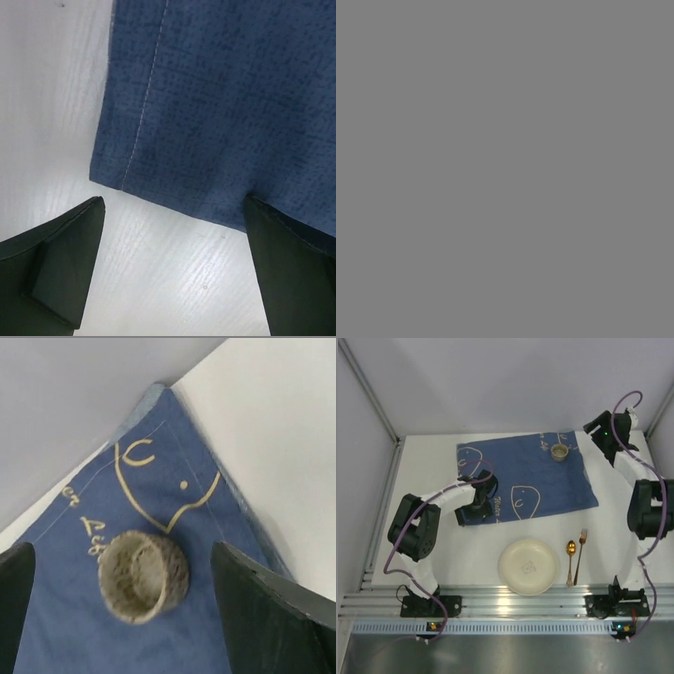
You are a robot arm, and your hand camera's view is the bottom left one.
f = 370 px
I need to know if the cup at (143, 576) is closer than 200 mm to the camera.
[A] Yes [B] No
[B]
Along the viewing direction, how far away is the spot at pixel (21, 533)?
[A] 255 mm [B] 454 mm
[B]
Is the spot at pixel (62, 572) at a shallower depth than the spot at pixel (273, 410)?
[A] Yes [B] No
[B]
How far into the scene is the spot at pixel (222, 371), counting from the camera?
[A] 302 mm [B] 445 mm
[A]
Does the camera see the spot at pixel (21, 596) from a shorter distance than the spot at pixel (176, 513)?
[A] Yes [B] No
[A]
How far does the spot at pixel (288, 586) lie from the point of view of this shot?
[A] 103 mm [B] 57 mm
[A]
